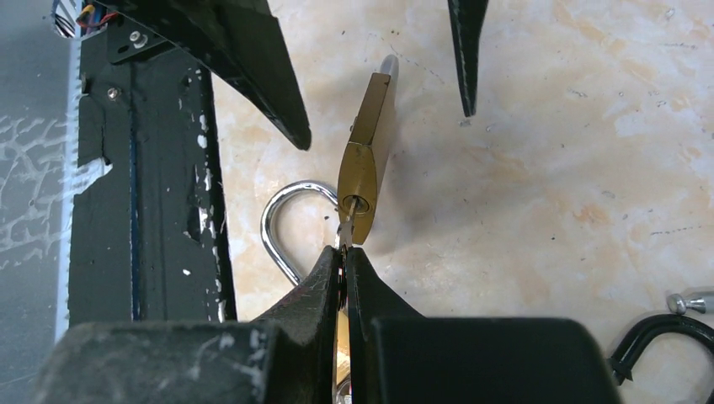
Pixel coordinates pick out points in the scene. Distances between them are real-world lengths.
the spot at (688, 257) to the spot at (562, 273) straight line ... 5.5 centimetres
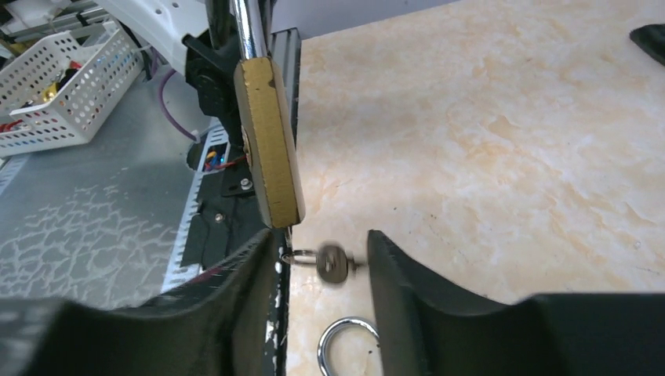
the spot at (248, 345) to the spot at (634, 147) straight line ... 39.6 centimetres
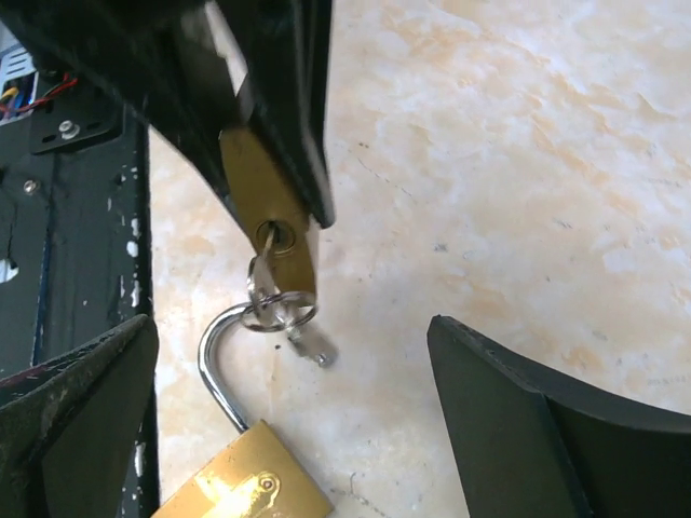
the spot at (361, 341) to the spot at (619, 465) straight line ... 17.6 centimetres
